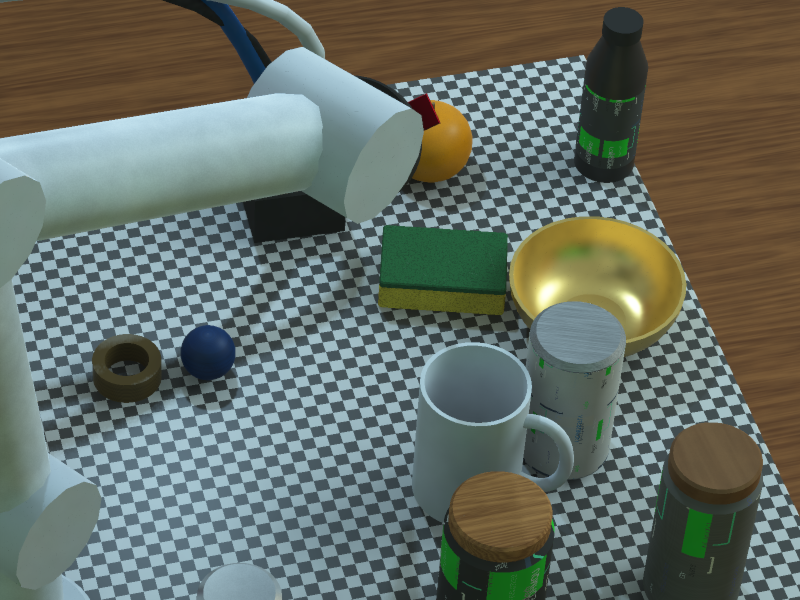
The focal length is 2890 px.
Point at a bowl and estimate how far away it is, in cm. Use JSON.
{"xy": [601, 275], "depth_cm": 216.8}
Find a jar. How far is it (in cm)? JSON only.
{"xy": [496, 540], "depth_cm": 185.5}
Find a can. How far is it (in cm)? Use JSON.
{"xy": [574, 384], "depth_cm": 196.2}
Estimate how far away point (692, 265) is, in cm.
352.1
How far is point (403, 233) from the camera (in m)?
2.161
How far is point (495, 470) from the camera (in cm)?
196.7
